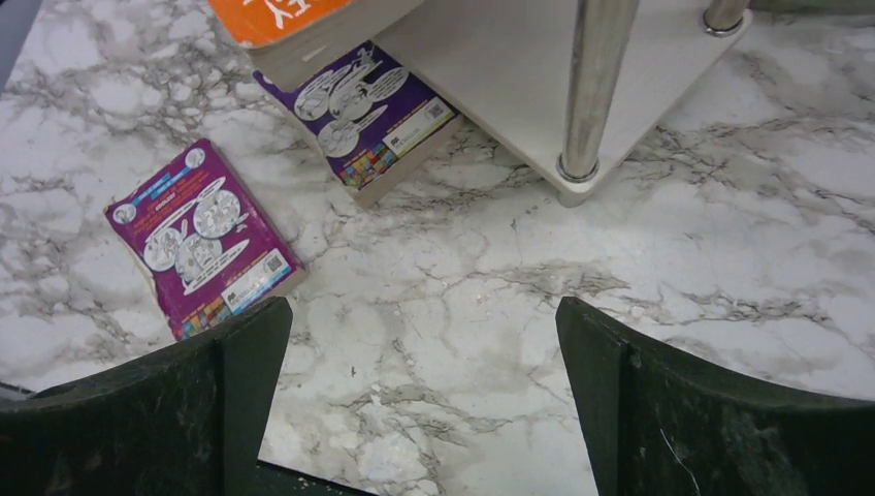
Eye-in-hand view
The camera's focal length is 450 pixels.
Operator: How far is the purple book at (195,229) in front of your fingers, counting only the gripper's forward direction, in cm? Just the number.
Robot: 22.0
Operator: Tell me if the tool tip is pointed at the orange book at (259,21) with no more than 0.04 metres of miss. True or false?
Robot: False
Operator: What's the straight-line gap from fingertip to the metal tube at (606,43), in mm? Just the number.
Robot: 146
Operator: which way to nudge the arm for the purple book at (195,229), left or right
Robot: left
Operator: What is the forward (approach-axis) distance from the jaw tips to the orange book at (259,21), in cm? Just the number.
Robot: 13.2
